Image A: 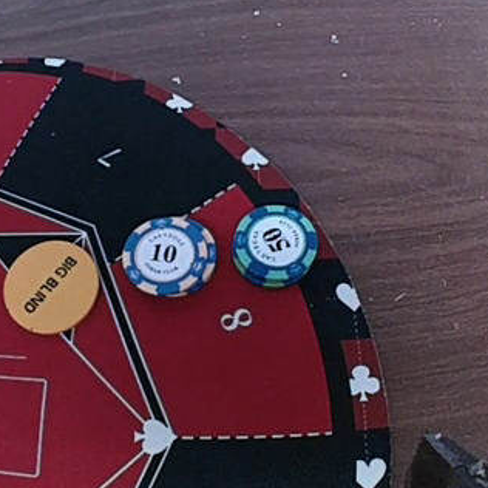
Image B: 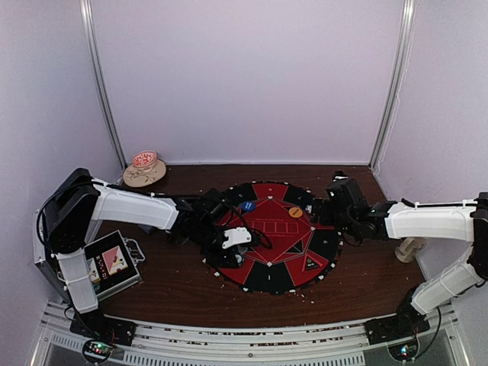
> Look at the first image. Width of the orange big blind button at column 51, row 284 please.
4.9 cm, roughly.
